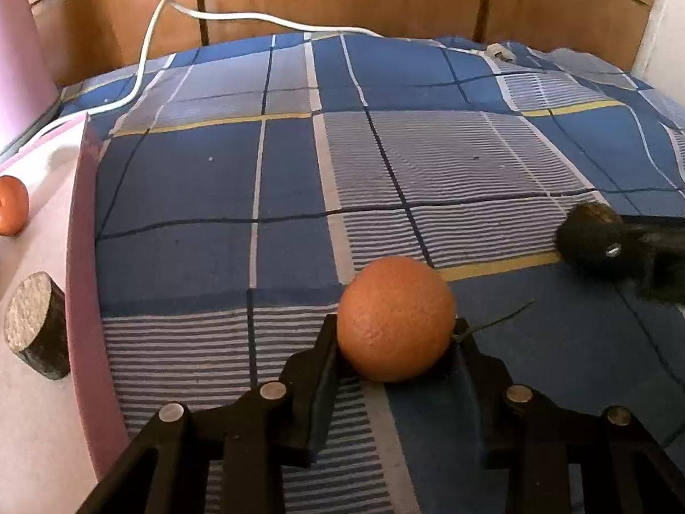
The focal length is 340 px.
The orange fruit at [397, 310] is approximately 3.5 cm in width.
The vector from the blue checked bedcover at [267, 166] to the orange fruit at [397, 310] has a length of 13.5 cm.
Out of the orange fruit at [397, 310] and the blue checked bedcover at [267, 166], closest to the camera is the orange fruit.
